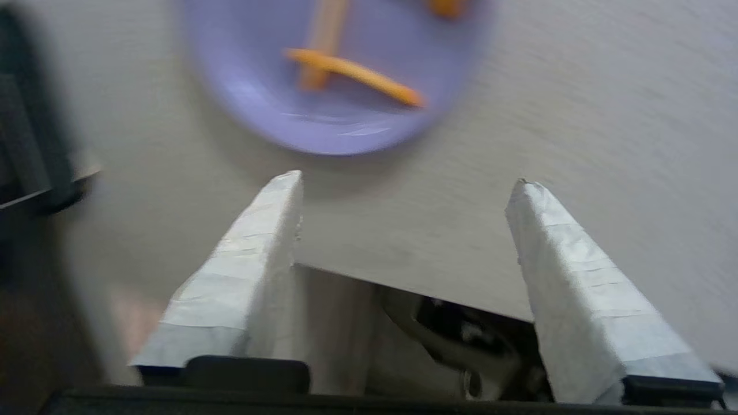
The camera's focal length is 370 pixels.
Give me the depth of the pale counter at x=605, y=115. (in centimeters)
Approximately 23.4 centimeters.
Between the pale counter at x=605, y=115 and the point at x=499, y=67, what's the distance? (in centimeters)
Approximately 7.3 centimeters.
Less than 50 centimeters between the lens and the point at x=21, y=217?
Yes.
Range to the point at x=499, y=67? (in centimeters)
Approximately 24.0 centimeters.
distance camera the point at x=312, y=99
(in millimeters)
Approximately 274 millimeters.
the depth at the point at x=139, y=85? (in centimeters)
Approximately 31.4 centimeters.
